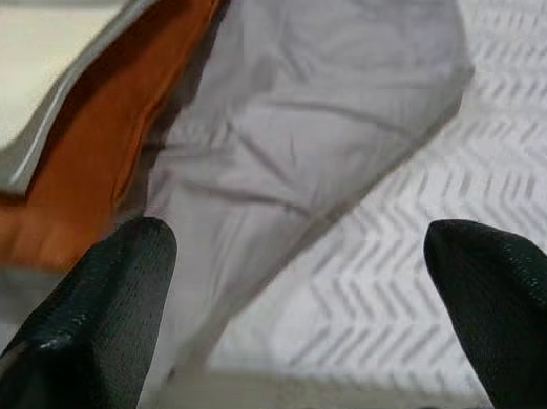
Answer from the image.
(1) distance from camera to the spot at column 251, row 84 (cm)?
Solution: That's 42.7 centimetres.
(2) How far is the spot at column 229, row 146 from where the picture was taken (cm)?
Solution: Looks like 33.9 centimetres.
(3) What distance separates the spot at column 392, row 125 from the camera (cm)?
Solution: Close to 36.4 centimetres.
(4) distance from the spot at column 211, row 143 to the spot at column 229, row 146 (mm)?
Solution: approx 16 millimetres
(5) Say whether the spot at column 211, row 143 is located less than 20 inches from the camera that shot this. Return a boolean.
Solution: True
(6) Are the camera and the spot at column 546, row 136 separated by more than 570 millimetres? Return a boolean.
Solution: False
